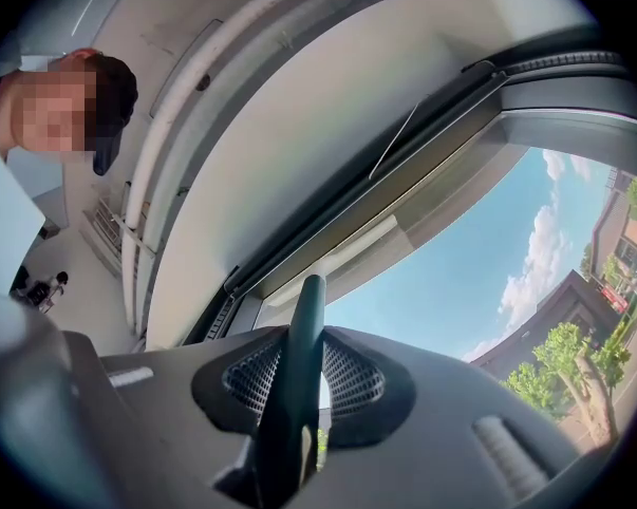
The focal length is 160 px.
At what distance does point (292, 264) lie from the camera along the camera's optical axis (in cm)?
28.9

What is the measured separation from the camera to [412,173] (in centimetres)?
20.7

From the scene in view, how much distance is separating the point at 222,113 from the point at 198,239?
17.12 inches

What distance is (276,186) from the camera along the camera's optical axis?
1.110 ft

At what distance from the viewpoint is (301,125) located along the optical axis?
0.892 feet

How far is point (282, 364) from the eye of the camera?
3.49 inches

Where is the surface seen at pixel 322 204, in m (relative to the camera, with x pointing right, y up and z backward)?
(0.007, 0.079, -0.247)

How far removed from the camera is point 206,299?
540 millimetres

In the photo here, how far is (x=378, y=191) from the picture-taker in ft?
0.70

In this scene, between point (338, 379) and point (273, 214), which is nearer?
point (338, 379)

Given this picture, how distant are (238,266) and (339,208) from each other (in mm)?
370

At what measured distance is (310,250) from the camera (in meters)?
0.27

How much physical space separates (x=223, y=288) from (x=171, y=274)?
0.35m

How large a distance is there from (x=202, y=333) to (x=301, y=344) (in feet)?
0.97

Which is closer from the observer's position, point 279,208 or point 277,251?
point 277,251

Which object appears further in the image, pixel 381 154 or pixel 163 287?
pixel 163 287

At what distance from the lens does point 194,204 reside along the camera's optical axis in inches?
14.07

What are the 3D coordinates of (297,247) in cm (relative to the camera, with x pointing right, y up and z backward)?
(-3.5, 1.1, -26.1)

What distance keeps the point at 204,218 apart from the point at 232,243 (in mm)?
108

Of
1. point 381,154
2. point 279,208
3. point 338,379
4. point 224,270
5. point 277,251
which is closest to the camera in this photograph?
point 338,379

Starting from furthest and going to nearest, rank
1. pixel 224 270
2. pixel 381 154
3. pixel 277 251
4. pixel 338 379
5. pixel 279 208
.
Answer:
pixel 224 270 → pixel 279 208 → pixel 277 251 → pixel 381 154 → pixel 338 379

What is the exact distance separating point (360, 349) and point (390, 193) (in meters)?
0.22

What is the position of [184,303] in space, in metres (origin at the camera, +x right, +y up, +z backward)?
(-0.600, -0.224, -0.573)
